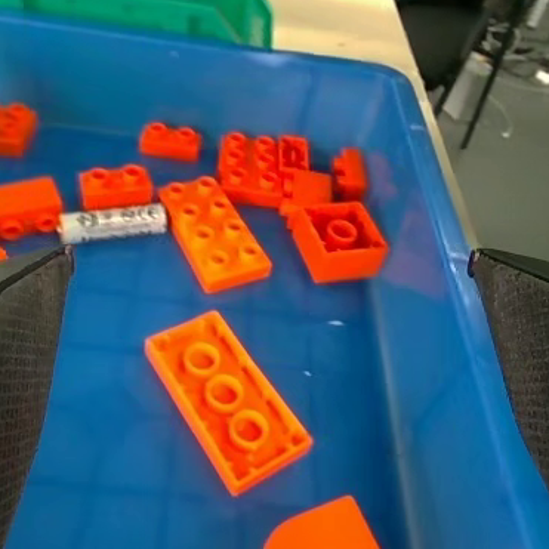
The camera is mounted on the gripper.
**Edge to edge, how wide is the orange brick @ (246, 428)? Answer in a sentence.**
The estimated width of the orange brick @ (246, 428) is 3.0 centimeters.

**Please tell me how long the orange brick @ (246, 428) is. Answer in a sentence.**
Measured along its longest side, the orange brick @ (246, 428) is about 5.9 centimeters.

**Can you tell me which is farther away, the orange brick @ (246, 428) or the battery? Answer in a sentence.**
From the camera's viewpoint, the farther of the orange brick @ (246, 428) and the battery is the battery.

